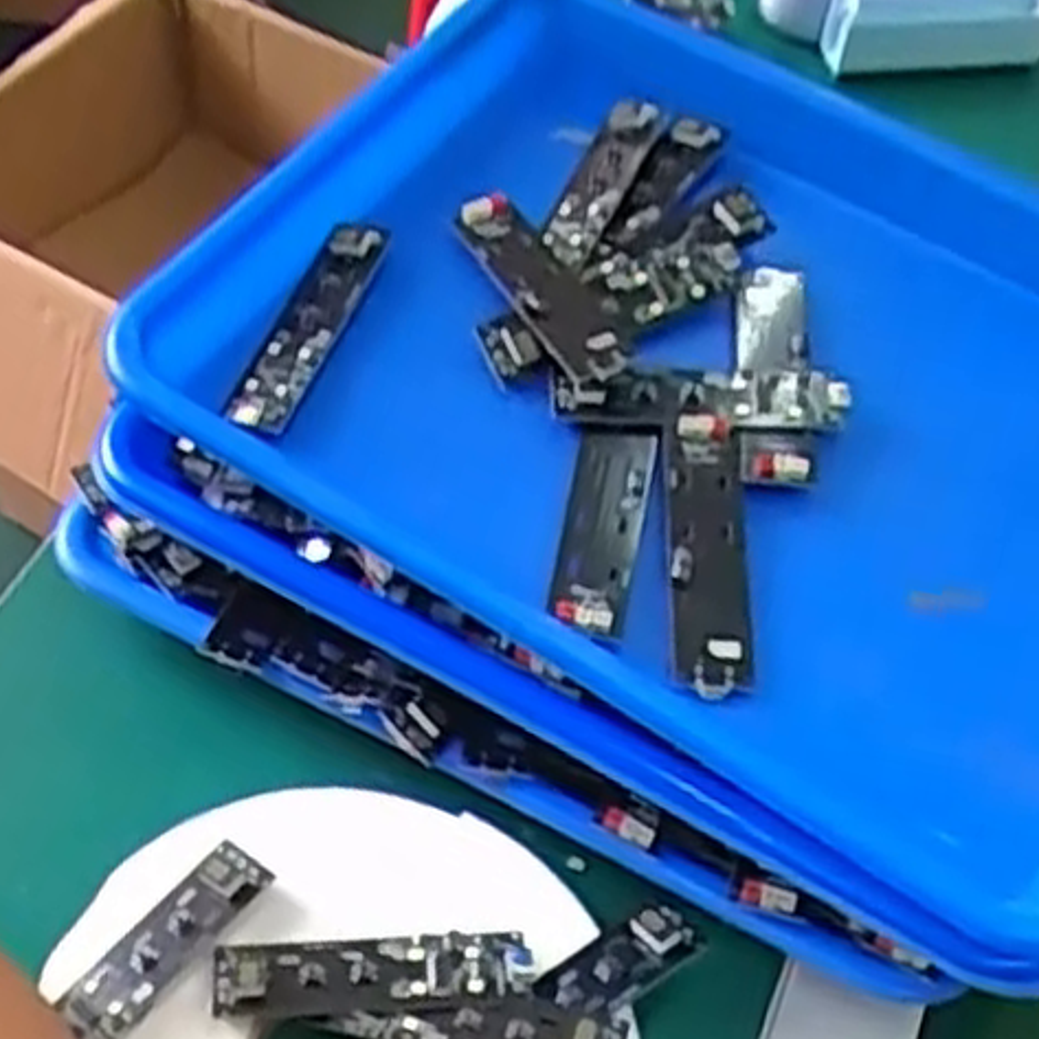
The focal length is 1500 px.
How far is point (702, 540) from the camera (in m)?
0.440
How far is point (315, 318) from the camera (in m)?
0.481
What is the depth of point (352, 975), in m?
0.430
